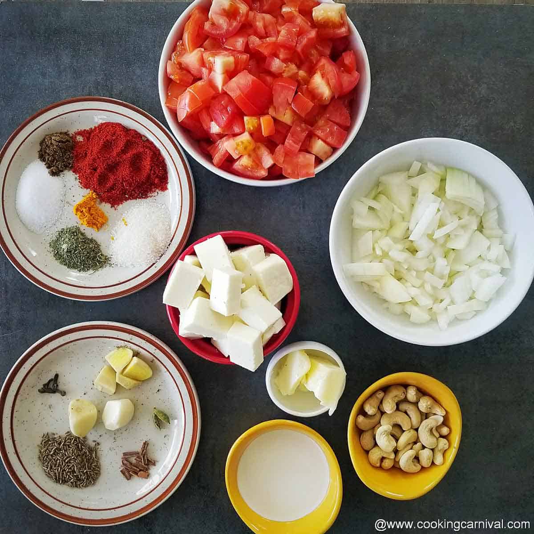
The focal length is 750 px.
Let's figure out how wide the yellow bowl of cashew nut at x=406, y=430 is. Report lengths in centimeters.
9.7 centimeters.
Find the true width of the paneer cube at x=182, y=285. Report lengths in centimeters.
2.4 centimeters.
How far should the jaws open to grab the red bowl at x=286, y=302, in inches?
4.4 inches.
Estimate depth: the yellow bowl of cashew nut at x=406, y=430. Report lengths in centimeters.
64.2 centimeters.
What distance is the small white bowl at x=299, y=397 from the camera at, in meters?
0.652 meters.
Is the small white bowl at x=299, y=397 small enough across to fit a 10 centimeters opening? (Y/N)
Y.
